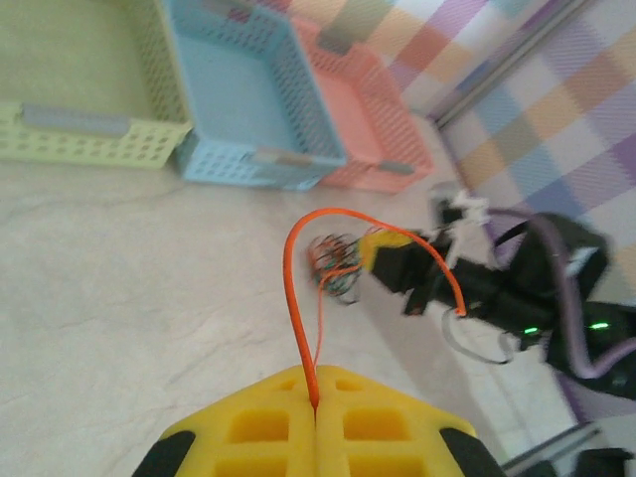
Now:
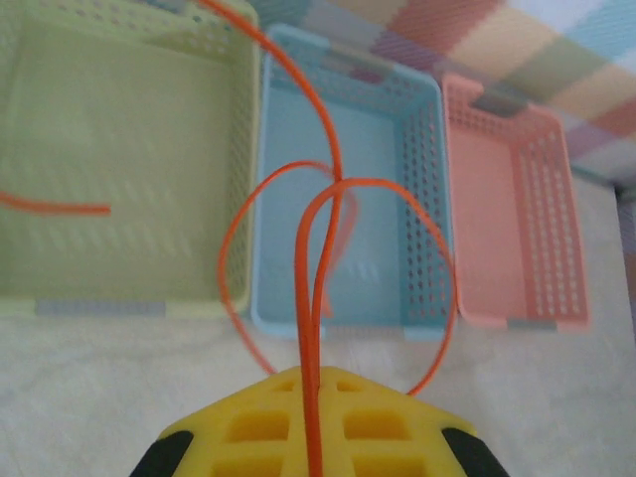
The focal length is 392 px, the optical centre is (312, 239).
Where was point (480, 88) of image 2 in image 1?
[319, 30]
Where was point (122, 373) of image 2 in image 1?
[92, 218]
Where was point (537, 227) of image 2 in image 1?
[386, 127]
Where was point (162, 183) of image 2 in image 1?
[91, 86]
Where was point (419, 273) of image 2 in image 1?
[313, 145]
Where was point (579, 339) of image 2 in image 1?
hidden
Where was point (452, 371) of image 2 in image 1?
[358, 223]
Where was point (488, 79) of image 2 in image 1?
[322, 22]
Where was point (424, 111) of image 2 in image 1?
[284, 42]
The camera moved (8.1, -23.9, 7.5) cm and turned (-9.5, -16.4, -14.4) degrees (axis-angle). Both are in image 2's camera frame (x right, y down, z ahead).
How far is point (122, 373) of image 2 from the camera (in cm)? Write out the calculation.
Same point in image 1: (92, 218)
Lens distortion: small
With the camera's turn undone = (92, 218) rotated by (9.5, 16.4, 14.4) degrees = (236, 120)
Disparity in y = 120 - 373 = -253 px
Pixels from centre = 120 - 239 = -119 px
Depth = (focal length · move down - pixels from centre · move ahead) / disparity = (392 · (-23.9) - (-119) · 7.5) / (-253) = (-9368.8 - (-892.5)) / (-253) = -8476.3 / (-253) = 33.5 cm
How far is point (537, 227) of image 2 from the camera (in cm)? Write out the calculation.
Same point in image 1: (386, 127)
Lens distortion: small
With the camera's turn undone = (386, 127) rotated by (9.5, 16.4, 14.4) degrees = (562, 77)
Disparity in y = 77 - 227 = -150 px
Pixels from centre = 77 - 239 = -162 px
Depth = (focal length · move down - pixels from centre · move ahead) / disparity = (392 · (-23.9) - (-162) · 7.5) / (-150) = (-9368.8 - (-1215)) / (-150) = -8153.8 / (-150) = 54.4 cm
